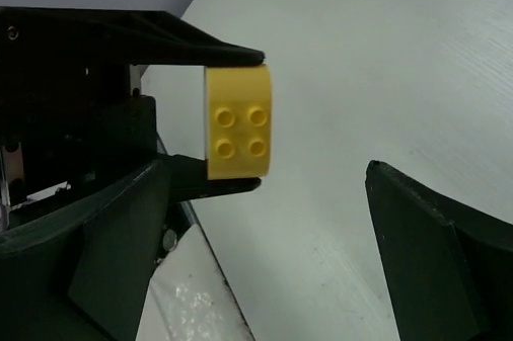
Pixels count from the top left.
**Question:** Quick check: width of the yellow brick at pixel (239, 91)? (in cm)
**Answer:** 3.1

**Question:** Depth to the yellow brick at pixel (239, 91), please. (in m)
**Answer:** 0.196

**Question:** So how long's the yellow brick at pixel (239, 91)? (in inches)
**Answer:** 2.2

